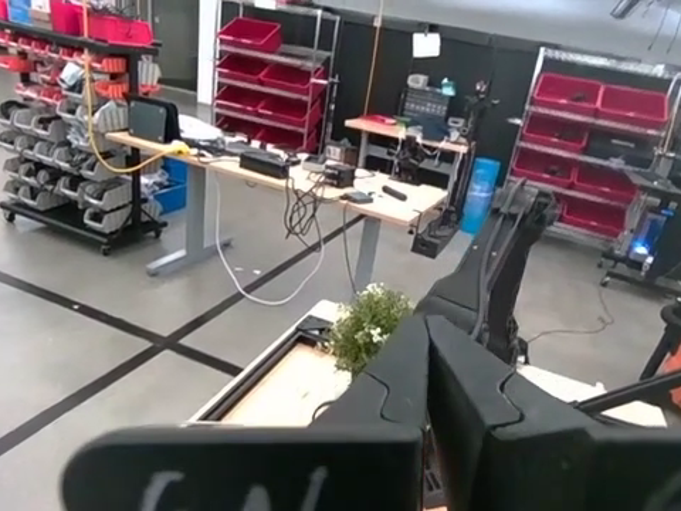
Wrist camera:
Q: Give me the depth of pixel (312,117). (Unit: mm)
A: Maybe 5543 mm.
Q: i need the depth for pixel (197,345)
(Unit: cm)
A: Close to 241.6 cm.
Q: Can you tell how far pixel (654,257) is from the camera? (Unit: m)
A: About 3.825 m from the camera.
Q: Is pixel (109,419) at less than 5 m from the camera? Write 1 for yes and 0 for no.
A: 1
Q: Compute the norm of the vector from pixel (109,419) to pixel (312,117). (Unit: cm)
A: The distance is about 436.5 cm.
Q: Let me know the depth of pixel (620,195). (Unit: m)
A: That's 4.317 m.
